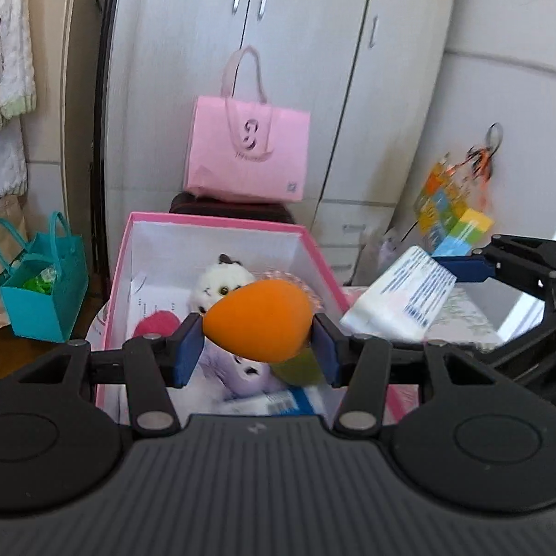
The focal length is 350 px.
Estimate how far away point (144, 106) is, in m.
0.870
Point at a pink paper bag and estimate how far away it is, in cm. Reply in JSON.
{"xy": [246, 150], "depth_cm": 88.9}
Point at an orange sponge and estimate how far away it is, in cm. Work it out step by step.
Pixel: (264, 321)
Opposite edges: (248, 358), (268, 279)
Span in the image = √((268 − 248)² + (358 − 279)²) = 81 px
True span ≈ 3.5 cm
Distance = focal length × true span ÷ span in the image = 350 × 3.5 ÷ 81 = 15.1 cm
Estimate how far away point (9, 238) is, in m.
0.849
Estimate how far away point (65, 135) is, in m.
0.965
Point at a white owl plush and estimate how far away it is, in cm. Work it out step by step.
Pixel: (223, 277)
Opposite edges: (190, 298), (241, 265)
Span in the image = √((241 − 190)² + (298 − 265)²) = 61 px
True span ≈ 6.6 cm
Distance = focal length × true span ÷ span in the image = 350 × 6.6 ÷ 61 = 37.9 cm
